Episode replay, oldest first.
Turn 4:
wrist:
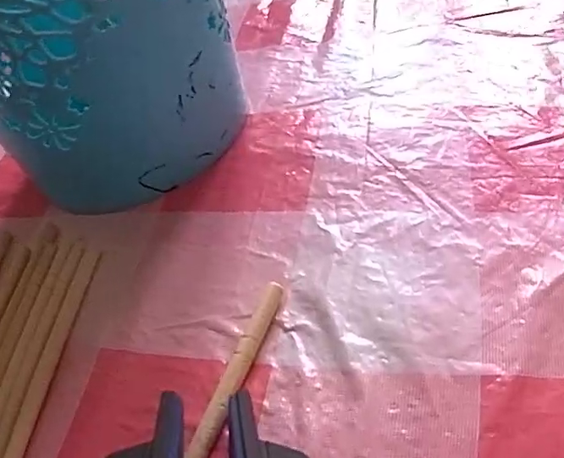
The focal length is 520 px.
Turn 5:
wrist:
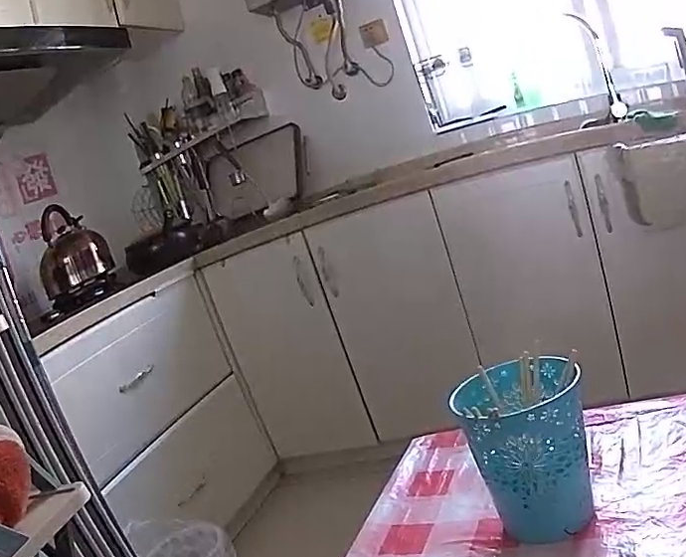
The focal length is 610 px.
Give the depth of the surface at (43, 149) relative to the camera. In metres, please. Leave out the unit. 2.059
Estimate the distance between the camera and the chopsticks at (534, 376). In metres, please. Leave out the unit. 0.617
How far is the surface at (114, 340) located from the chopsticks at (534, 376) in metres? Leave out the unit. 1.171
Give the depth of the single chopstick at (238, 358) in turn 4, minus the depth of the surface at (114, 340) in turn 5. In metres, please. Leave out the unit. -1.347
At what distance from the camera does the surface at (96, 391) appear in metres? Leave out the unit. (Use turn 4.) 0.140
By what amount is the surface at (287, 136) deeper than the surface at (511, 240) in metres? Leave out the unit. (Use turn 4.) 0.055
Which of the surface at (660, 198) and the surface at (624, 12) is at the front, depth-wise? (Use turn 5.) surface at (660, 198)
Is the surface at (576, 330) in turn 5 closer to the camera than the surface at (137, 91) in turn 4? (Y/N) N
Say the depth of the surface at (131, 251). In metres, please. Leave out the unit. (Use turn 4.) 0.176
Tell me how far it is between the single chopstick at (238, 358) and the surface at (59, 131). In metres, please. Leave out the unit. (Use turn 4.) 0.095
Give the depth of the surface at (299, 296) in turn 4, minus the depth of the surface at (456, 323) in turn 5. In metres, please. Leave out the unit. -1.457
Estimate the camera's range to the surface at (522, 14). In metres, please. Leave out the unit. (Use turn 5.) 1.897
